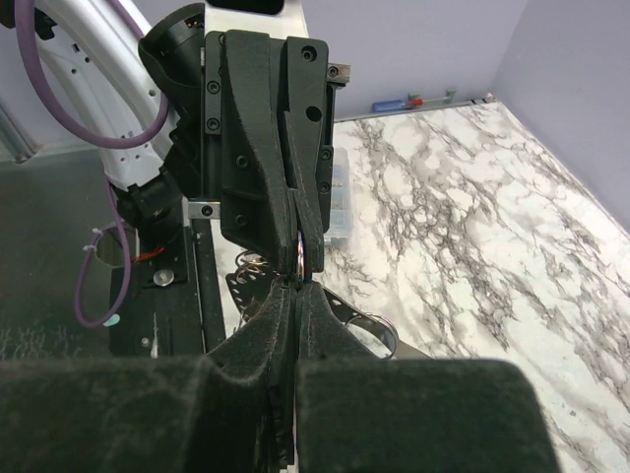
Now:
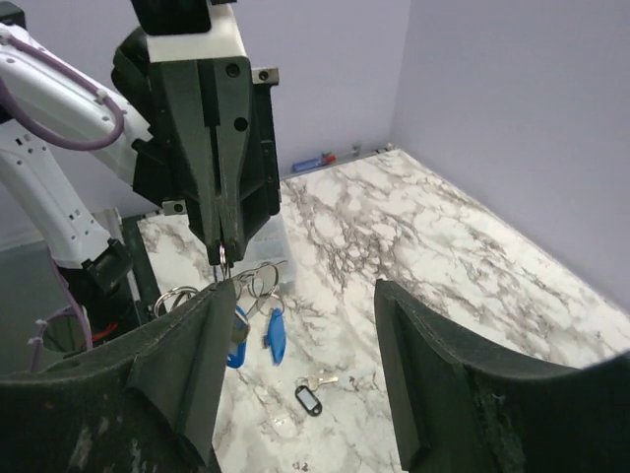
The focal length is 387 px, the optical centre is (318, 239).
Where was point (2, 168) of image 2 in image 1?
[56, 75]
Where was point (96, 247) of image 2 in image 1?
[146, 173]
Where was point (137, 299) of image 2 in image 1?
[187, 224]
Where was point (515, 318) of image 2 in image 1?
[591, 331]
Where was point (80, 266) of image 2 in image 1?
[126, 189]
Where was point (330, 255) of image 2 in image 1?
[393, 215]
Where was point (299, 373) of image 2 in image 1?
hidden
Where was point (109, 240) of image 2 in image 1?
[161, 168]
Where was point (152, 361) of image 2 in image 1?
on the gripper
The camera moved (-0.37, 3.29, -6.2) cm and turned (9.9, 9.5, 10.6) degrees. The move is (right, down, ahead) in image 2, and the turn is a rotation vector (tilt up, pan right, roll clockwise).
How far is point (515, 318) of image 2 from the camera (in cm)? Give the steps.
Match in image 1: (591, 331)
Lens distortion: small
Corrected for the turn = (591, 331) rotated by (-9.9, -9.5, -10.6) degrees = (531, 347)
Parallax in y = 347 - 318 = 29 px
Pixels from centre = 347 - 239 = 108 px
Depth = (focal length * move down - pixels from centre * move ahead) / parallax = (387 * 3.29 - 108 * (-6.2)) / 29 = (1273.23 - (-669.6)) / 29 = 1942.83 / 29 = 67.0 cm
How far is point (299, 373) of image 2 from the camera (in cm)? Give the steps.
Match in image 1: hidden, so can't triangulate
Depth ~ 57.2 cm
